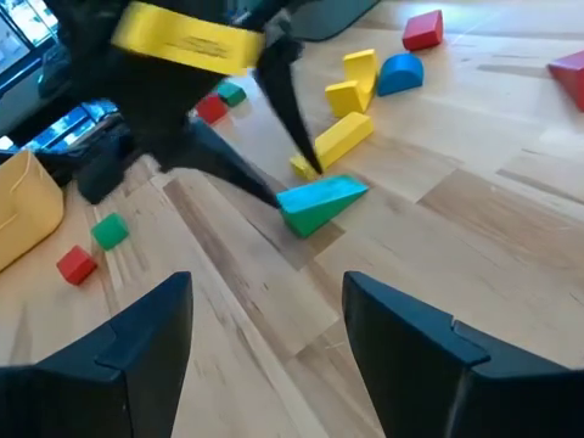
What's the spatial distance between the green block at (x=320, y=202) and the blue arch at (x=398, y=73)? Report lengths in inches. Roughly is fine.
6 in.
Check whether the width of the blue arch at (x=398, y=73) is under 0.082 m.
Yes.
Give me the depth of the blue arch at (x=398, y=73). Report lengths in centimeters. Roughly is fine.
34 cm.
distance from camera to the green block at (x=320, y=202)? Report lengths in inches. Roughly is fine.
11 in.
